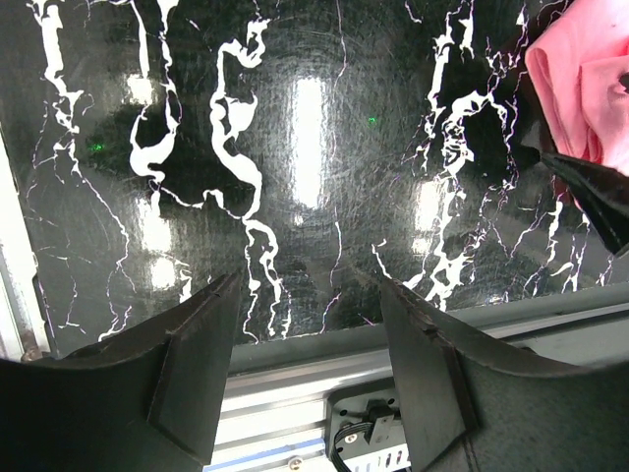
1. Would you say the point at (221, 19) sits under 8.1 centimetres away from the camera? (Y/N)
N
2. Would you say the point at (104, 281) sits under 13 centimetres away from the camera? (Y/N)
N
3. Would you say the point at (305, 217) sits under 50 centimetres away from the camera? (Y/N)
Y
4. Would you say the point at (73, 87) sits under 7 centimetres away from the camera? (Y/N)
N
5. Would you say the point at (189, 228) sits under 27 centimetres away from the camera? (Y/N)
Y
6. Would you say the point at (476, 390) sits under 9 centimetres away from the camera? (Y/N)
Y
